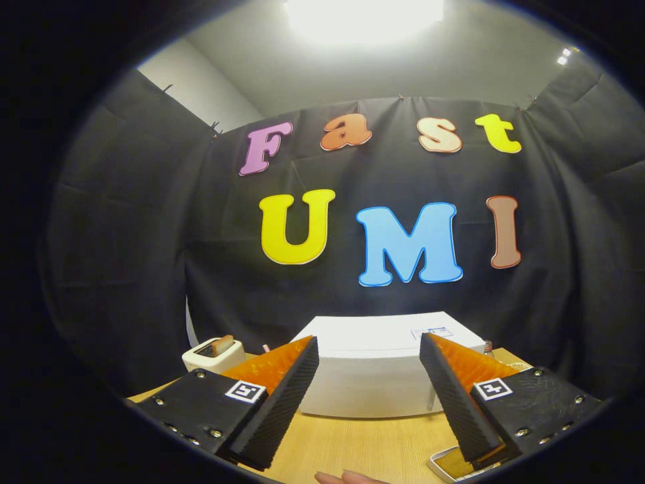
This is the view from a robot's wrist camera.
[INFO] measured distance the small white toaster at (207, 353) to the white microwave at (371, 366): 0.457m
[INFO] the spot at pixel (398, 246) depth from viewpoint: 0.676m
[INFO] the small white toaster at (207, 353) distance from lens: 0.484m
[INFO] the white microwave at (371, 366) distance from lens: 0.345m
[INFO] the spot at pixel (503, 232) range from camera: 0.576m
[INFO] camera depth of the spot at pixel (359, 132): 0.833m
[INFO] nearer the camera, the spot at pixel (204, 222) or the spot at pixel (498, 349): the spot at pixel (498, 349)
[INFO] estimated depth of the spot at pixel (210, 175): 1.002m
